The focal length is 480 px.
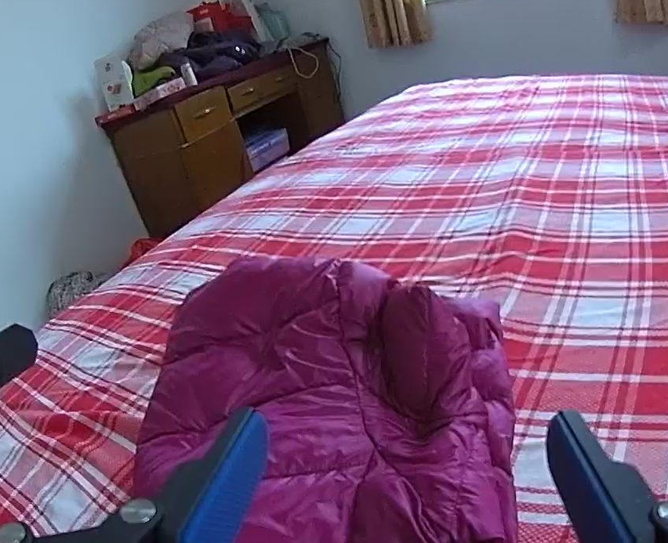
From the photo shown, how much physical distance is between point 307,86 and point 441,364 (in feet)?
7.74

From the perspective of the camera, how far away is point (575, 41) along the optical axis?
5.931 ft

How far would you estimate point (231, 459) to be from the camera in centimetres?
10.6

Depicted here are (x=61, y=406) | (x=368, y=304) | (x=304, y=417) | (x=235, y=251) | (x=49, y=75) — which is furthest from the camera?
(x=49, y=75)

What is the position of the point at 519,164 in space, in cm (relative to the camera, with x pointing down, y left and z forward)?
(-16.6, -27.7, 67.6)

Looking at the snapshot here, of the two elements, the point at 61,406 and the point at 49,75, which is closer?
the point at 61,406

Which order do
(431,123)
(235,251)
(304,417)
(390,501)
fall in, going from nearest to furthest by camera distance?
(390,501), (304,417), (235,251), (431,123)

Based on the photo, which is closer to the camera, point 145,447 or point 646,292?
point 145,447

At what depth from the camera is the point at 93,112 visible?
1980 mm

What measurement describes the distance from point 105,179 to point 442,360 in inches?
86.79

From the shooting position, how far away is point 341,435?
25.3 centimetres

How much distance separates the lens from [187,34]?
207.3 cm

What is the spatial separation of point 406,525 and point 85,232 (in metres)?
2.21

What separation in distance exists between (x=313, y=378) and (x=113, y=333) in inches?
14.49

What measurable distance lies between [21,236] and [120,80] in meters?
0.80

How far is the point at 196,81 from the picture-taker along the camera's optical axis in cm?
189.9

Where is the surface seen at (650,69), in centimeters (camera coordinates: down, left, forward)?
(-93.3, -137.0, 165.9)

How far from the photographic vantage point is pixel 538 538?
0.745ft

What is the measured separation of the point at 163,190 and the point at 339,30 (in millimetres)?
1303

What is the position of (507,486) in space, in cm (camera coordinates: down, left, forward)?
(10.8, -8.4, 21.1)

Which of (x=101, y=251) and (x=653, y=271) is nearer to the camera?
(x=653, y=271)

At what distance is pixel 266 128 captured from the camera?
2365 millimetres

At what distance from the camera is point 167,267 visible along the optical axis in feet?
2.23
